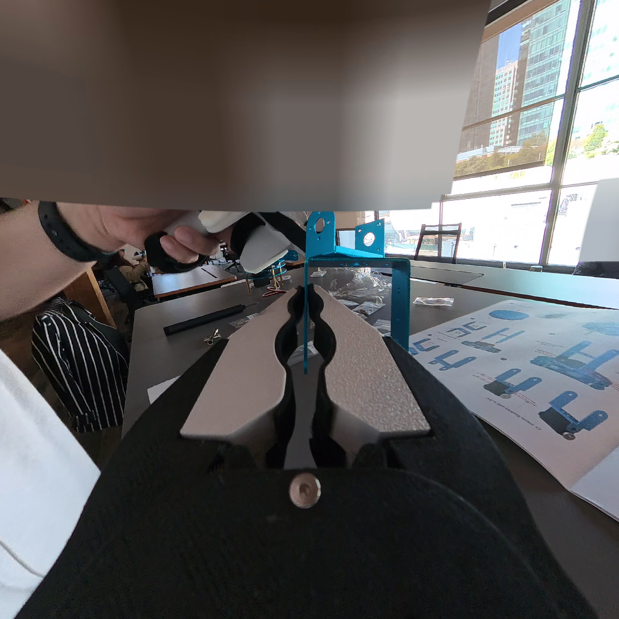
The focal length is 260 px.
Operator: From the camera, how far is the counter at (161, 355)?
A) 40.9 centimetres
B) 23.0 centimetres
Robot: A
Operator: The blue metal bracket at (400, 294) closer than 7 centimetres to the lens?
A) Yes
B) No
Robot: B
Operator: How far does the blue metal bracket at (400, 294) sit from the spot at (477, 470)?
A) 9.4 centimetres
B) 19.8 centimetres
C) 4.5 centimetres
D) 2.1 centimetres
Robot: A
